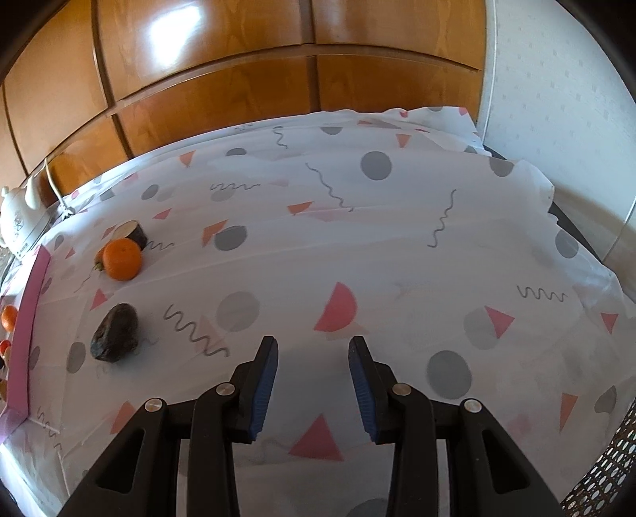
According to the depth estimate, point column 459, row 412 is 0.062 meters from the camera.
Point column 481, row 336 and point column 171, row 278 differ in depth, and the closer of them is point column 481, row 336.
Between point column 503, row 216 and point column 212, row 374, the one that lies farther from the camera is point column 503, row 216.
